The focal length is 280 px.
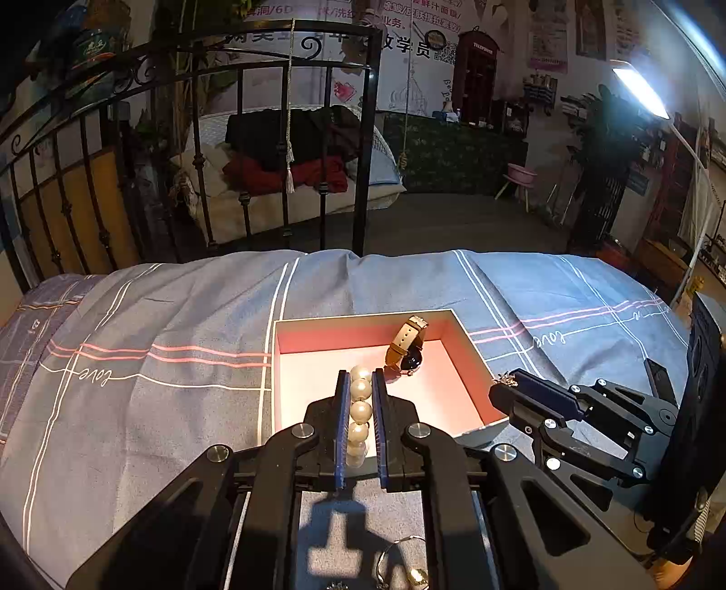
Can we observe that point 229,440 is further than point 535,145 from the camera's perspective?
No

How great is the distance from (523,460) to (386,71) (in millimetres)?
2846

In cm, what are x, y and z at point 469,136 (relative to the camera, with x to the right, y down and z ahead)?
(100.9, -160.3, 215.4)

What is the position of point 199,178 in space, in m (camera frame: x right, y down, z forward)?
(-0.416, -0.326, 0.570)

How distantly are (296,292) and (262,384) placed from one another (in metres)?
0.148

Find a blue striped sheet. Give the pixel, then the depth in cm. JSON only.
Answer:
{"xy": [158, 327], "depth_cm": 28.7}

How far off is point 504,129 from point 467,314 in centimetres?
307.8

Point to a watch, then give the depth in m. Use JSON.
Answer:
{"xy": [405, 347], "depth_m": 0.262}

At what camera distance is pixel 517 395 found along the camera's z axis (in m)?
0.139

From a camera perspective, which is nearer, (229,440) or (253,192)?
(229,440)

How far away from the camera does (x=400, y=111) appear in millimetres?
2182

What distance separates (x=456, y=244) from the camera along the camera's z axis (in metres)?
1.662

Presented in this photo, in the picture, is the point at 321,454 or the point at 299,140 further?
the point at 299,140

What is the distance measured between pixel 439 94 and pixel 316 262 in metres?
2.839

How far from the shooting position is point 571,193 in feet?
6.756

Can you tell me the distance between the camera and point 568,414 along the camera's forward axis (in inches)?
4.86

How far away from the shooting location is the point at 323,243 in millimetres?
852

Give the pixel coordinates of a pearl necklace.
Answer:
(360, 412)

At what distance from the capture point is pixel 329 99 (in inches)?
22.23

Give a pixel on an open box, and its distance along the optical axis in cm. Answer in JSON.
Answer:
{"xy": [453, 317], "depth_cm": 30.2}

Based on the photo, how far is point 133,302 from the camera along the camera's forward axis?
314mm
